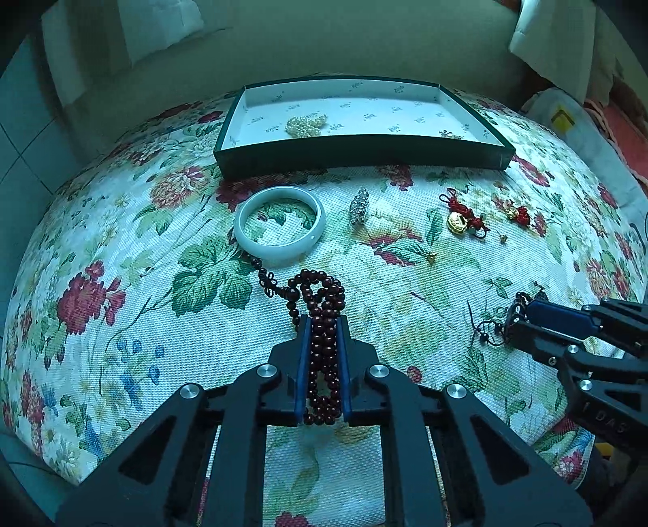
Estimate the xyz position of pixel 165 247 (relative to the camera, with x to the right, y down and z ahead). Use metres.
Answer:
(-0.133, -0.012, 0.179)

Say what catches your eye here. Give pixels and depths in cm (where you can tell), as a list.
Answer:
- green tray [365, 156]: 21.9 cm
- white jade bangle [279, 221]
- rhinestone clip [359, 204]: 18.6 cm

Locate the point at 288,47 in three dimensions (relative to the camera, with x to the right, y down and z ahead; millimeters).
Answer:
(-82, -494, 414)

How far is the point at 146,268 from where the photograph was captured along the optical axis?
16.8cm

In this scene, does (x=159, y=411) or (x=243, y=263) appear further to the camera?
(x=243, y=263)

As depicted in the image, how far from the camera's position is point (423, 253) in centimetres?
17.3

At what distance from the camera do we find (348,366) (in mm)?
85

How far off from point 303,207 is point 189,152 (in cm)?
18.8

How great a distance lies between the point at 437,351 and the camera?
5.30 inches

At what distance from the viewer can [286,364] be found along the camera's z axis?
3.38 inches

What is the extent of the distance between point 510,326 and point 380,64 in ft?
2.129

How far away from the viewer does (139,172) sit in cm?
24.7

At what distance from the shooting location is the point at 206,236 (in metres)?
0.184

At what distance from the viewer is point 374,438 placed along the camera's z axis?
0.109m

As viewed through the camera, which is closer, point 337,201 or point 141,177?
point 337,201

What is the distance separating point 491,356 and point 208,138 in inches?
14.81

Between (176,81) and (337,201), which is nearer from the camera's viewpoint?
(337,201)

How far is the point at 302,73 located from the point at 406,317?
1.949ft
